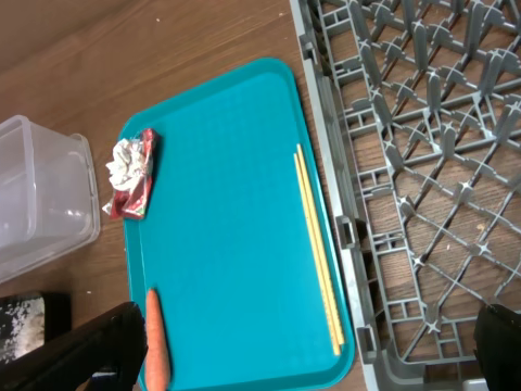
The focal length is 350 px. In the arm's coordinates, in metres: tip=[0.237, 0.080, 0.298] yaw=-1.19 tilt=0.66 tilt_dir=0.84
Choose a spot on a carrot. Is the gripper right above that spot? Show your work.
Carrot: at (157, 370)
Spot straight below the gripper: (402, 267)
Error right in the image ~ -0.304 m
Error up in the image ~ -0.137 m
Image right, in the arm's axes = (cos(yaw), sin(yaw)) = (cos(-1.19), sin(-1.19)) = (0.372, -0.928)
Image up, in the arm's axes = (-sin(yaw), cos(yaw)) = (0.928, 0.372)
Move = error right * image right + error up * image up = -0.304 * (0.372, -0.928) + (-0.137) * (0.928, 0.372) = (-0.240, 0.231) m
Target = tip + move = (0.237, 0.080) + (-0.240, 0.231) = (-0.003, 0.311) m
Distance to move = sqrt((-0.240)**2 + 0.231**2) = 0.333 m
Lined up (within 0.02 m)? 0.333 >= 0.02, so no
